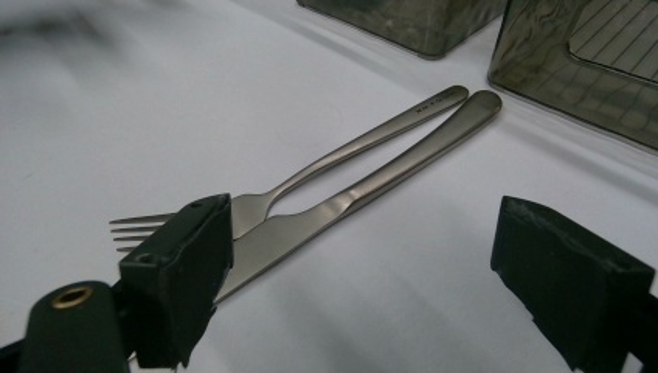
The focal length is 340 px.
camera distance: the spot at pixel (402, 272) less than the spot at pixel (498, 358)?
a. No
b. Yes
a
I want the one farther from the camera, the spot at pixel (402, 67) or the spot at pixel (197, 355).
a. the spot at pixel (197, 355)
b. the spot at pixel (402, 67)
b
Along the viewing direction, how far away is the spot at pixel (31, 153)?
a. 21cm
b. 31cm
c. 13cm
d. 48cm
a
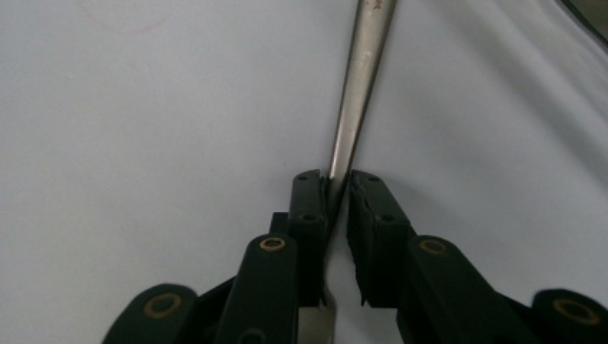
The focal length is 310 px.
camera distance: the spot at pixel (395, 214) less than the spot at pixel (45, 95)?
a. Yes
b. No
a
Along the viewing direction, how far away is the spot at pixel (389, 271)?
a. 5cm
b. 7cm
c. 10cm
b
